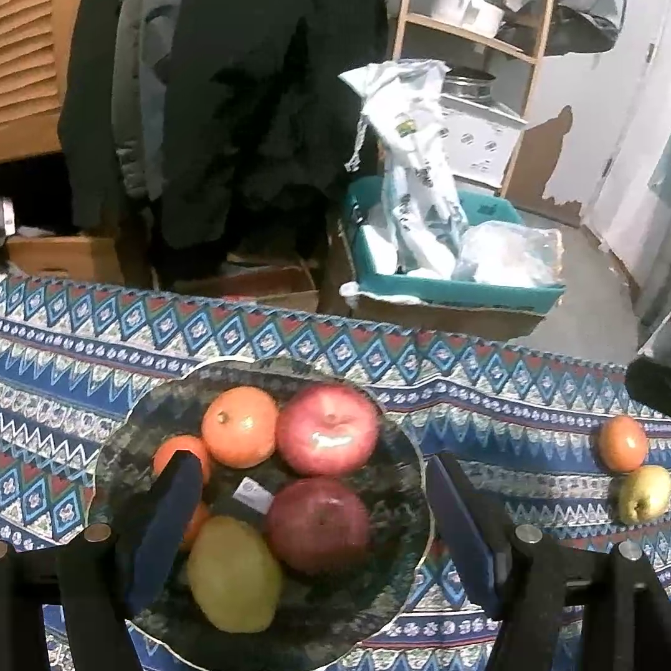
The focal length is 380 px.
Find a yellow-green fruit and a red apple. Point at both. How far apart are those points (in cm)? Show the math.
Yellow-green fruit: pixel (236, 579), depth ≈ 19.9 cm
Red apple: pixel (329, 425), depth ≈ 25.8 cm
Offset in the image plane ≈ 10.5 cm
Depth offset = 25.8 - 19.9 = 5.9 cm
Straight-line distance = √(offset in the image plane² + depth offset²) = √(10.5² + 5.9²) = 12.0 cm
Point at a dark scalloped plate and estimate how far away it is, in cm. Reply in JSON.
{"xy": [322, 613], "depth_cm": 23.5}
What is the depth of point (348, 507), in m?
0.234
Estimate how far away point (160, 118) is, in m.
0.409
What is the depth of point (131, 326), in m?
0.363
